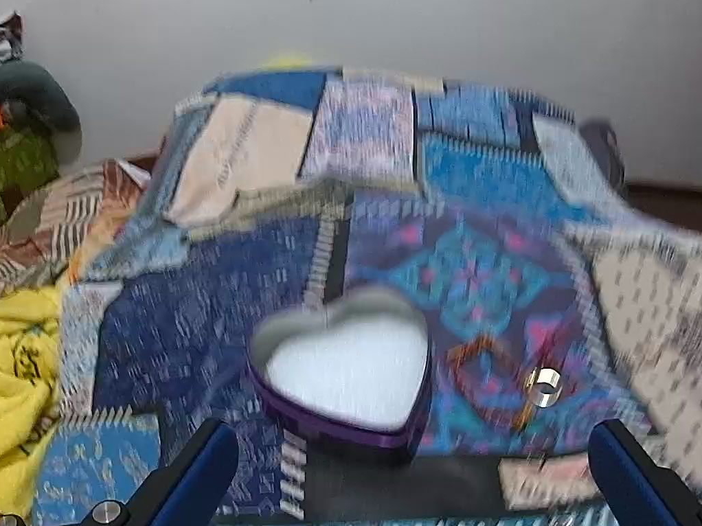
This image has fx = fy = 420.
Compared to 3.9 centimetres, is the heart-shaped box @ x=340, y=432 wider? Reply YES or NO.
YES
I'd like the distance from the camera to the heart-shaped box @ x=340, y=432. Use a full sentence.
Along the camera's viewing axis, the heart-shaped box @ x=340, y=432 is 19 centimetres out.
